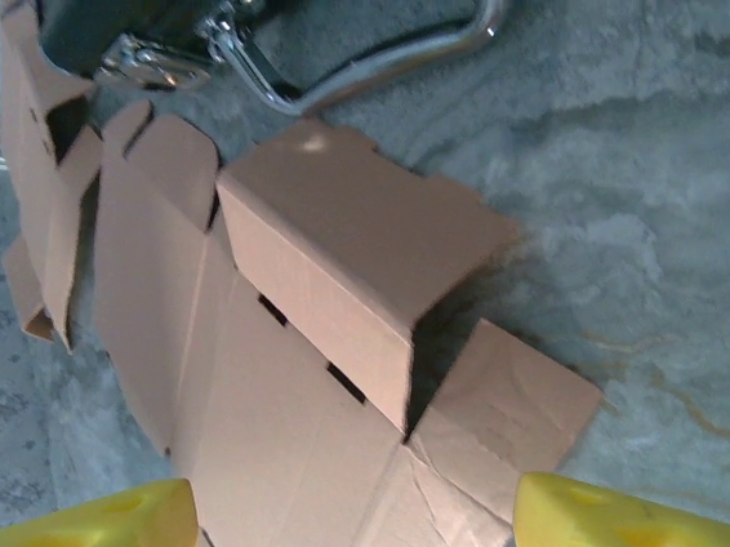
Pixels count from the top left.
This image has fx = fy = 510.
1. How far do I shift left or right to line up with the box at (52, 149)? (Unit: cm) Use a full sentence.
The off-center distance of the box at (52, 149) from the gripper centerline is 21.8 centimetres to the left.
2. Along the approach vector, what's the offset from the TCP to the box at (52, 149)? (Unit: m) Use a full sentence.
The approach depth from the fingertips to the box at (52, 149) is about 0.313 metres.
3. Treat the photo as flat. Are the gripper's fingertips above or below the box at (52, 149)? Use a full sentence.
In the photo, the gripper's fingertips are below the box at (52, 149).
